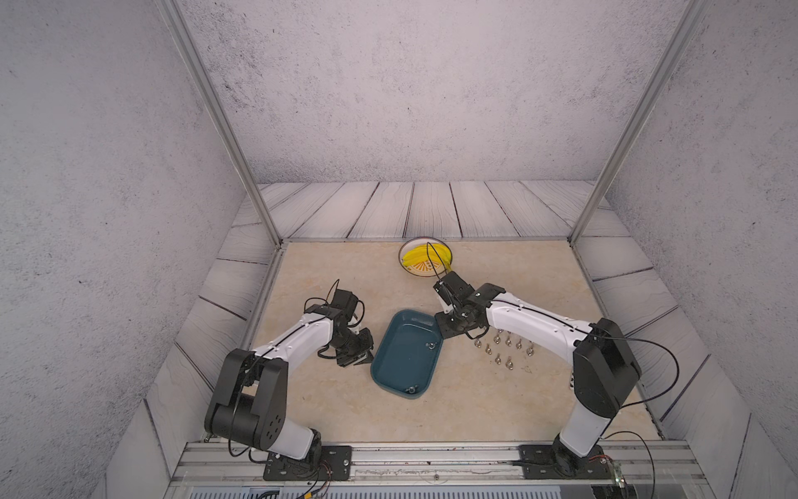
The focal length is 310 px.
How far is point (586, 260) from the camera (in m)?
1.219
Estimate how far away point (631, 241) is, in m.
0.952
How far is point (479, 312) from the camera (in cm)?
62.3
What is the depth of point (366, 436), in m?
0.797
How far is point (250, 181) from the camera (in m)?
1.043
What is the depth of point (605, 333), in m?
0.480
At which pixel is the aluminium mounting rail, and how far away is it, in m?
(373, 463), 0.761 m
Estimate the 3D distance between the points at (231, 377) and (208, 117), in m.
0.768
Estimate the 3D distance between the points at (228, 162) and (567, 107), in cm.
101.9
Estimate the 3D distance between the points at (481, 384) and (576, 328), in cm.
44.3
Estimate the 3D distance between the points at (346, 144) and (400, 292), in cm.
50.8
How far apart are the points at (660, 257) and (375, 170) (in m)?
0.869
